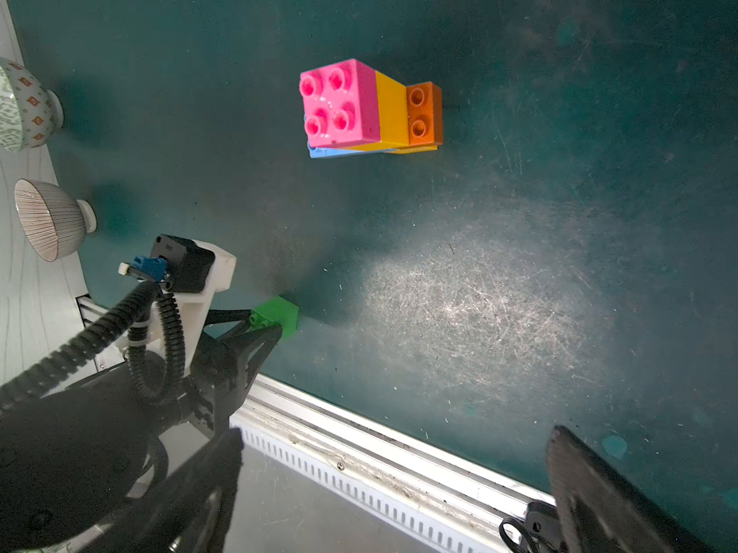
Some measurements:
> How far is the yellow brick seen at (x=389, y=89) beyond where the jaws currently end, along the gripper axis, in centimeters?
around 12.9 cm
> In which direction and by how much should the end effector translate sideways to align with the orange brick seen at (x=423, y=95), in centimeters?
2.1 cm right
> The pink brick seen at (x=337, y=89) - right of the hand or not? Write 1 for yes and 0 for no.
0
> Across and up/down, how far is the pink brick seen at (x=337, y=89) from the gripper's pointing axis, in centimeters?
2.2 cm left, then 9.4 cm up
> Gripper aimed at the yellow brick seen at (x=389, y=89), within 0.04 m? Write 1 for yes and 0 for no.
0
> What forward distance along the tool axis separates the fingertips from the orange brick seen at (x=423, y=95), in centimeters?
around 14.1 cm
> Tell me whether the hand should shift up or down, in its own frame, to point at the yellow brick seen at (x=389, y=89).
up
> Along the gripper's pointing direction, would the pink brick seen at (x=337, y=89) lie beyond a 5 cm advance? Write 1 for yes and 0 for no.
1
